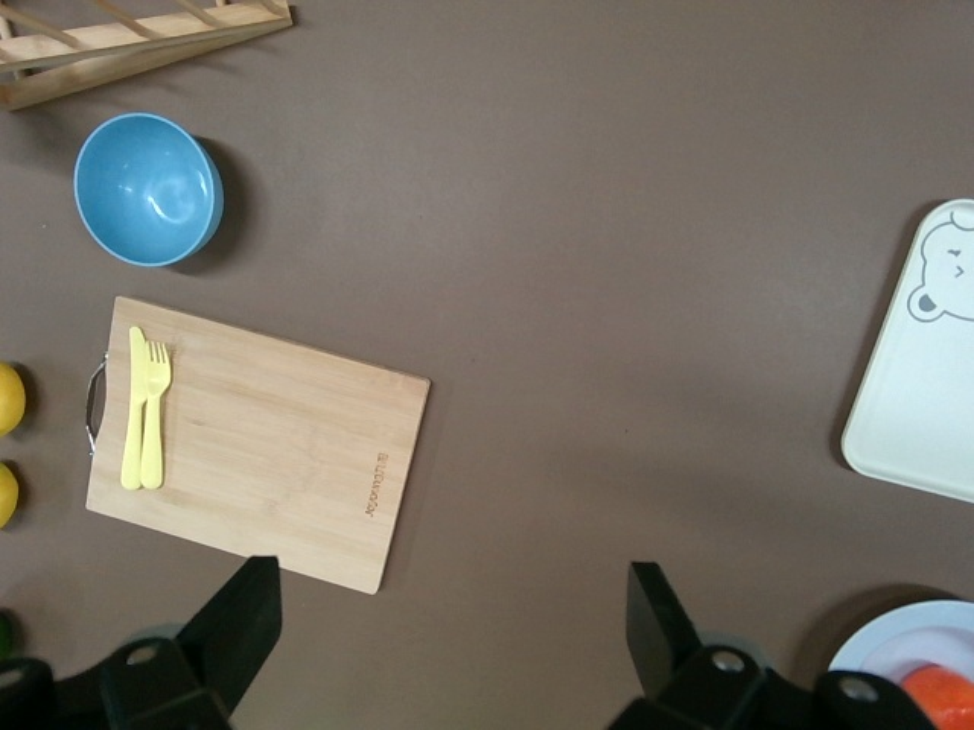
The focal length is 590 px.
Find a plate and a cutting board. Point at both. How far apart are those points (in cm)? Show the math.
Plate: at (932, 631), depth ≈ 58.8 cm
Cutting board: at (289, 440), depth ≈ 59.8 cm
Gap across the image ≈ 67.5 cm
Depth gap = 59.8 - 58.8 = 1.0 cm
Distance = sqrt(gap across the image^2 + depth gap^2) = sqrt(67.5^2 + 1.0^2) = 67.5 cm
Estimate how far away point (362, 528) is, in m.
0.608
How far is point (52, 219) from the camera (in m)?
0.593
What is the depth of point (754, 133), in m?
0.535
